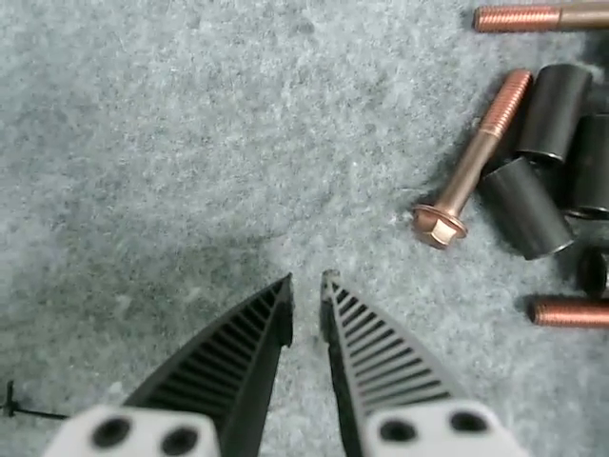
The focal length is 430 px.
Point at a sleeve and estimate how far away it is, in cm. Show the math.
Location: (522, 206)
Edges: (497, 169), (550, 254)
Size in the image = sqrt((550 - 497)^2 + (254 - 169)^2) = 100 px
Physical size: about 3.4 cm
Depth = focal length * physical size / size in the image = 430 * 3.4 / 100 = 14.6 cm
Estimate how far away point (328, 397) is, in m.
0.159
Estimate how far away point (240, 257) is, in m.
0.168
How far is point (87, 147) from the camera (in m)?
0.179
